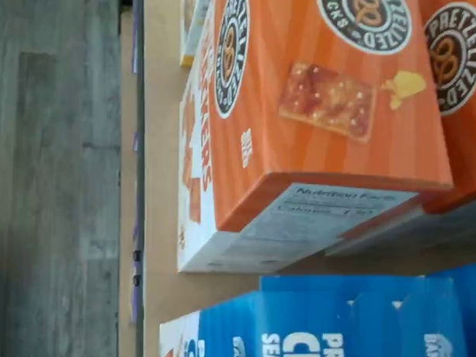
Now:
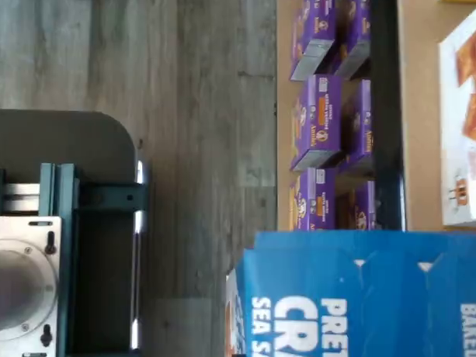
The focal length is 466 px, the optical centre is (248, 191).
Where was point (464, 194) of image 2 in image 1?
[183, 238]
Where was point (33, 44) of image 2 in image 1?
out of view
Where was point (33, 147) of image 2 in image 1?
out of view
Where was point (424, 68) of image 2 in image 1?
[164, 125]
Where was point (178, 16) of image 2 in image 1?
[18, 88]
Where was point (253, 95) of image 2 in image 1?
[99, 165]
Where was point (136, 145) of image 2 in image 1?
out of view
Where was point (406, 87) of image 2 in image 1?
[147, 142]
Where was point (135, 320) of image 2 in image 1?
out of view
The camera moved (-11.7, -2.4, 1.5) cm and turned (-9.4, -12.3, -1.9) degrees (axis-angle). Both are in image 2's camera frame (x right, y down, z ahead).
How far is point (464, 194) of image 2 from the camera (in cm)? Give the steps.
Match in image 1: (183, 238)
Lens distortion: small
Corrected for the turn = (183, 238) rotated by (9.4, 12.3, 1.9) degrees = (284, 161)
Disparity in x = 284 - 464 = -180 px
Pixels from centre = 284 - 248 = 36 px
Depth = (focal length * move right - pixels from centre * move ahead) / disparity = (466 * (-11.7) - 36 * 1.5) / (-180) = (-5452.2 - 54) / (-180) = -5506.2 / (-180) = 30.6 cm
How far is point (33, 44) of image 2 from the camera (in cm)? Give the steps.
Match in image 1: out of view, so can't triangulate
Depth by eye ≈ 108.0 cm
